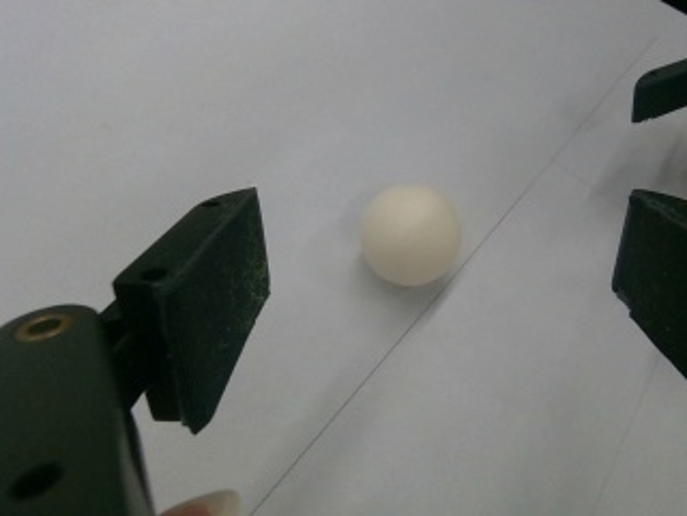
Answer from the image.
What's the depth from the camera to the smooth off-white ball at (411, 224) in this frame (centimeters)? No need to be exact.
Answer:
17 centimeters.
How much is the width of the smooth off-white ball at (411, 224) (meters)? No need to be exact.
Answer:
0.04 meters.
